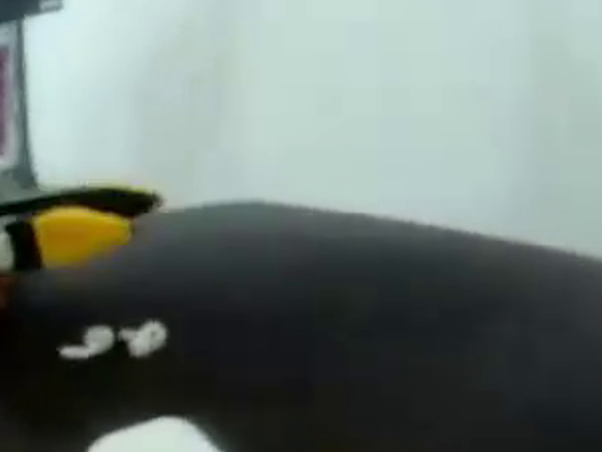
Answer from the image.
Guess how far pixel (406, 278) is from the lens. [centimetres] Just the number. 36.2
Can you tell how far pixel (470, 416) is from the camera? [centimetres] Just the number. 16.5
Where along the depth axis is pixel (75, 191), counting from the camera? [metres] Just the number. 0.237
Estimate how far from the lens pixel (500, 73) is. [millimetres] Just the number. 511
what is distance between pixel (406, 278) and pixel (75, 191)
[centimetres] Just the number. 27.1
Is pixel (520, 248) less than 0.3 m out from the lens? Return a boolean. false
